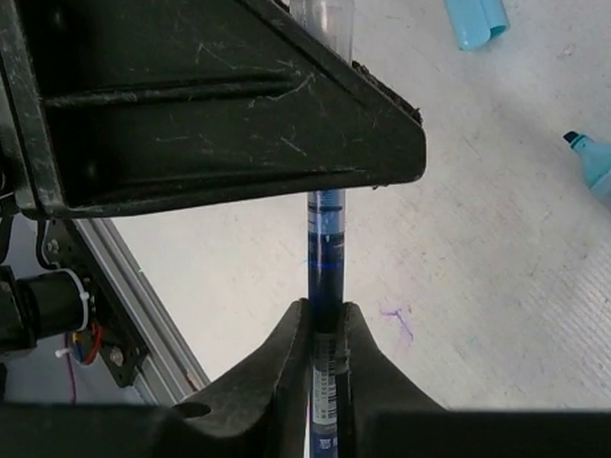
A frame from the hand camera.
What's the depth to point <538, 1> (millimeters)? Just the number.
225
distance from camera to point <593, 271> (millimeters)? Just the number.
220
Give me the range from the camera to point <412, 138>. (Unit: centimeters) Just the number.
11.9
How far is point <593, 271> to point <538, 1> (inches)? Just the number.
4.8
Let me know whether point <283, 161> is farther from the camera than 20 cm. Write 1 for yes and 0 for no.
0
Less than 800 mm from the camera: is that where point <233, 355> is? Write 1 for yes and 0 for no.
1
